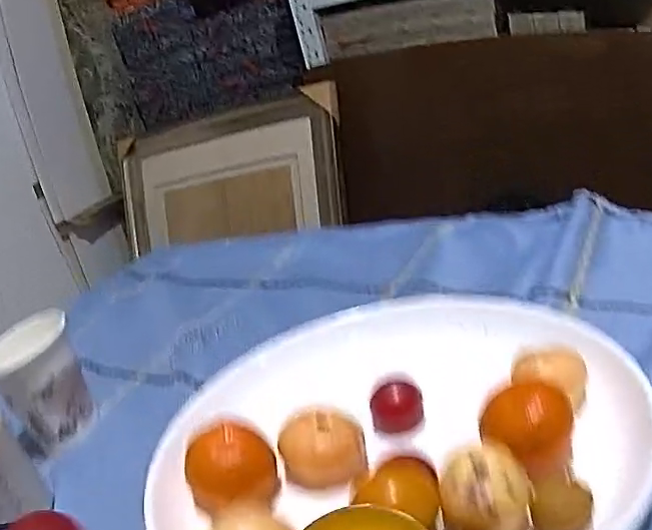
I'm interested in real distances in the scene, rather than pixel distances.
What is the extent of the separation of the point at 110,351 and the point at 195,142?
3.522 ft

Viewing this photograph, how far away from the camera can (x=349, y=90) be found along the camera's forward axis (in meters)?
1.354

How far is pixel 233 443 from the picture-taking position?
0.937 feet

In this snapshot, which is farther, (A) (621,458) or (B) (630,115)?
(B) (630,115)

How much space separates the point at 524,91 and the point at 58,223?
1.176m

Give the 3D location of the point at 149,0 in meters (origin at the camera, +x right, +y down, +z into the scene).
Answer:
(-0.486, -0.772, 1.584)

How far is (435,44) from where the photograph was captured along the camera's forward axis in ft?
4.079

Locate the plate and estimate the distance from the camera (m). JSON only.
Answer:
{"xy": [621, 402], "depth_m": 0.275}

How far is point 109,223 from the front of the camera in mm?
1689

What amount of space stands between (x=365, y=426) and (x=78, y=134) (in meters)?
1.517

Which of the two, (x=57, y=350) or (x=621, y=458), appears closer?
(x=621, y=458)

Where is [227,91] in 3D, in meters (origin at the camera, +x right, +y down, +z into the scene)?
(-0.258, -0.472, 1.594)

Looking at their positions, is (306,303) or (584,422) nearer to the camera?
(584,422)

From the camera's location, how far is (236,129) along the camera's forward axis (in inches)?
57.95

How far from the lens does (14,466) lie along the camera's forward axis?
12.66 inches

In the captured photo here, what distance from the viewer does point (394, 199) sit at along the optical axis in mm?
1387

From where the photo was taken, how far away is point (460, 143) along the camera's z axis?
1282 mm

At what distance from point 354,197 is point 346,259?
849 mm
